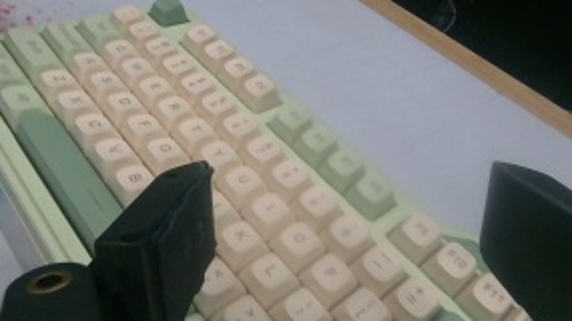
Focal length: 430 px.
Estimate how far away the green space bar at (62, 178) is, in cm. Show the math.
True size ≈ 1.7 cm
Edge pixels: (49, 188), (87, 162)
Size in pixels = √((87 − 49)² + (188 − 162)²) = 46 px
Distance = focal length × true size ÷ size in pixels = 430 × 1.7 ÷ 46 = 15.9 cm
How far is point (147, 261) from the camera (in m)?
0.065
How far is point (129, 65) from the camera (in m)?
0.226
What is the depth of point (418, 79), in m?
0.367
